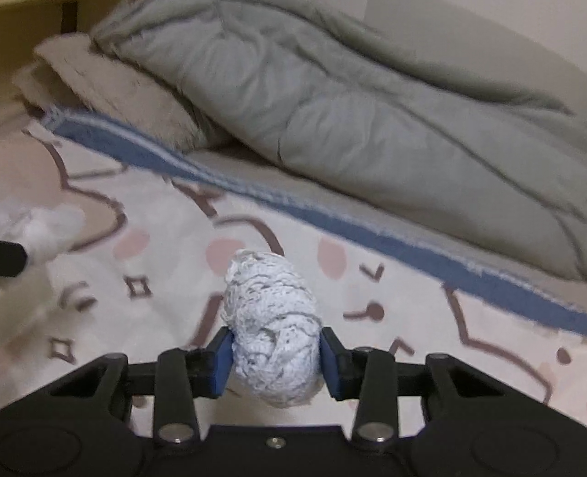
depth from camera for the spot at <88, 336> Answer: 9.3 in.
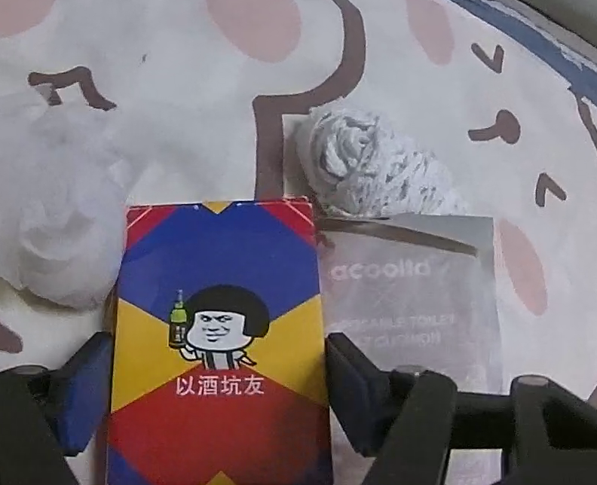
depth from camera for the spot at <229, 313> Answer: 6.0 in.
